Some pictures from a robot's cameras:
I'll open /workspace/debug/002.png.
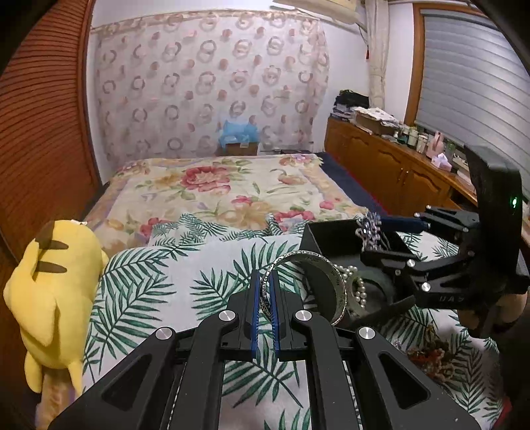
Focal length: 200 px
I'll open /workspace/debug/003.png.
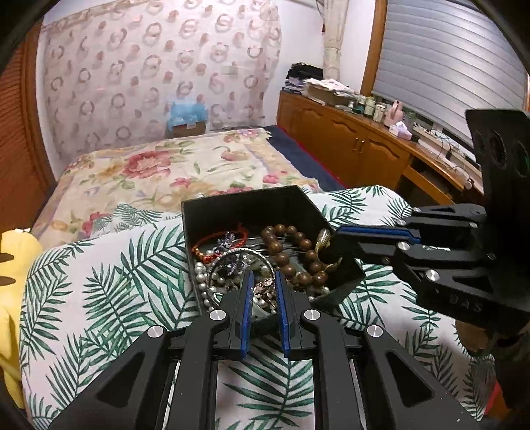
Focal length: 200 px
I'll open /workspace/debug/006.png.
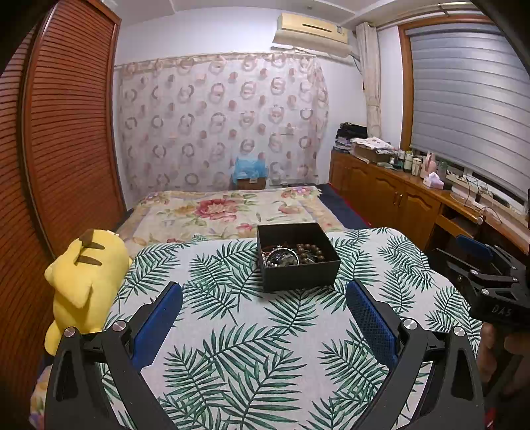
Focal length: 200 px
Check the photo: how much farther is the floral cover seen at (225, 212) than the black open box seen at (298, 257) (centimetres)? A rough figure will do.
86 cm.
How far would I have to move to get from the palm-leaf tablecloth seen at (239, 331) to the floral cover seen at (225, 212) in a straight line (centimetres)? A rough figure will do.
102 cm.
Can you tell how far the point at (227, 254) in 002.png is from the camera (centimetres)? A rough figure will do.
26 cm.
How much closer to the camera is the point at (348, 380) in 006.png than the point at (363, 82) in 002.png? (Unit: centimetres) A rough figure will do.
151 cm.
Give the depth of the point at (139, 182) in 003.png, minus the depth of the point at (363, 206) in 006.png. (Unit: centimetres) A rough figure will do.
-104 cm.
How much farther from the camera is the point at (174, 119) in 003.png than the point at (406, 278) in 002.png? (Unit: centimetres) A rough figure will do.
141 cm.
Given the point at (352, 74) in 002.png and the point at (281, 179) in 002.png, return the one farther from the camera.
The point at (352, 74) in 002.png.
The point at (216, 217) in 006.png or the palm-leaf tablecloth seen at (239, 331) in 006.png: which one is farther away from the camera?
The point at (216, 217) in 006.png.
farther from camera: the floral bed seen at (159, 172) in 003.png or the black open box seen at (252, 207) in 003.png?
The floral bed.
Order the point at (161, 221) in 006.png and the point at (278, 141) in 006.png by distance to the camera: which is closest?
The point at (161, 221) in 006.png.
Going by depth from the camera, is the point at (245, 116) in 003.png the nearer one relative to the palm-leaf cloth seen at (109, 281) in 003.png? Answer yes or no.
No.
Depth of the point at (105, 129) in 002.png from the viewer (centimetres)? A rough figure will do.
136 cm.
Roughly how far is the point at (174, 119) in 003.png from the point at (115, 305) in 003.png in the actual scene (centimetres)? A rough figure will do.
185 cm.
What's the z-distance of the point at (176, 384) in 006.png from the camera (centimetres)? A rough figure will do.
18 cm.
